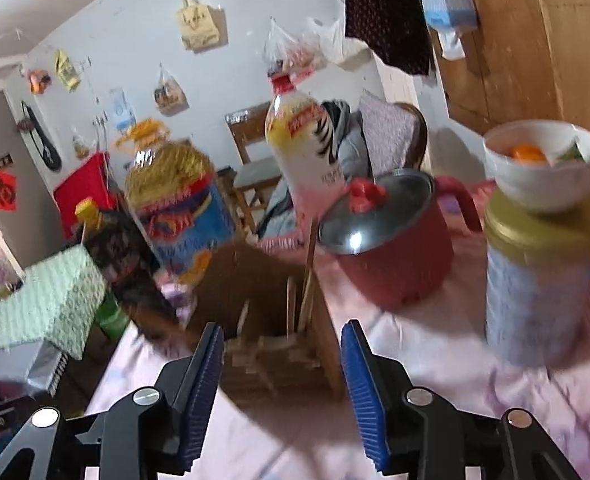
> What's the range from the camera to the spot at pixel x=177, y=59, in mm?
2201
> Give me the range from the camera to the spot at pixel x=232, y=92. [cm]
234.2
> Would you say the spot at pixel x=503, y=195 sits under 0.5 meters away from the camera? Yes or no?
yes
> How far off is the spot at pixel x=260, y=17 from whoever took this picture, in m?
2.046
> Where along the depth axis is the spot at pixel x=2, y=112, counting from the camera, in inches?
82.5
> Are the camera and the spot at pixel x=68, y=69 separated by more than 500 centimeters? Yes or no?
no
